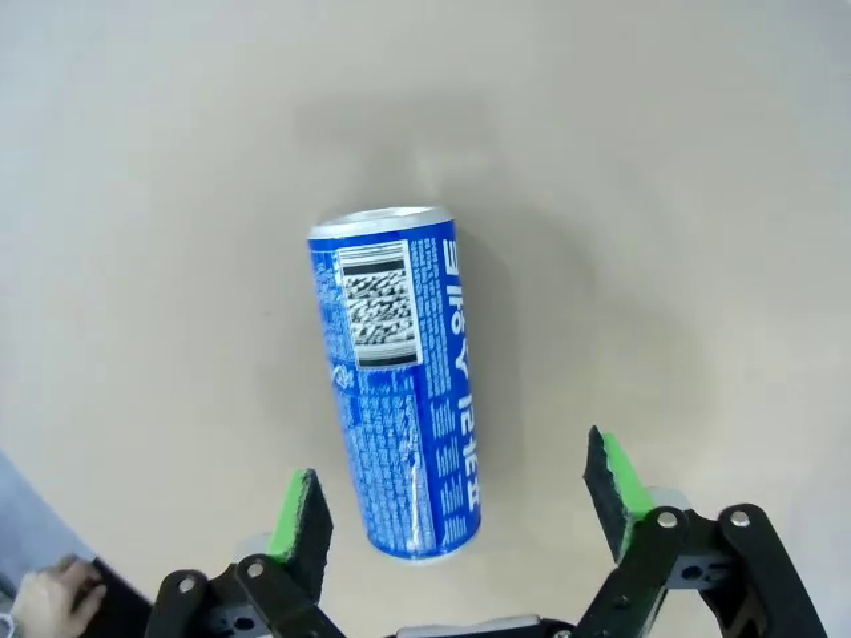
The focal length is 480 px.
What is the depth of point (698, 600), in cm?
24.1
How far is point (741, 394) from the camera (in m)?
0.20
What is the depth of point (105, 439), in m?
0.24
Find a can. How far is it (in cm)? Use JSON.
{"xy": [386, 262], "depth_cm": 14.6}
